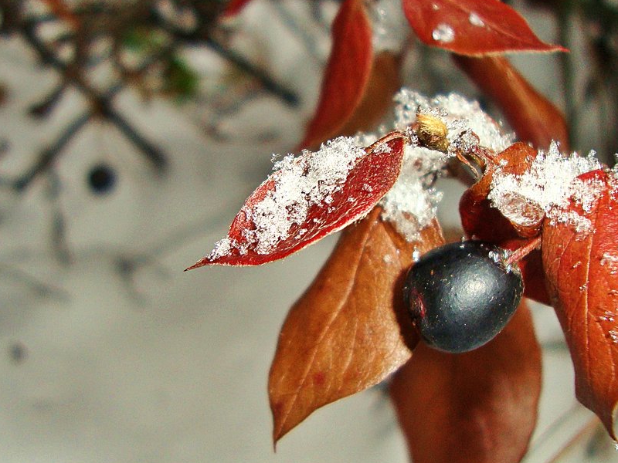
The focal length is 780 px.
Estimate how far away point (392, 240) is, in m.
0.089
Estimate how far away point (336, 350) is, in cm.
8.3
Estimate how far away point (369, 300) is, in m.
0.085
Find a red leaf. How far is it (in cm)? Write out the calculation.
Position in the image: (605, 288)
Opposite edges: (600, 170), (615, 439)
Apparent size = √((615 - 600)² + (439 - 170)²) = 269 px
True size ≈ 2.5 cm
Depth = focal length · true size / apparent size = 780 · 2.5 / 269 = 7.2 cm
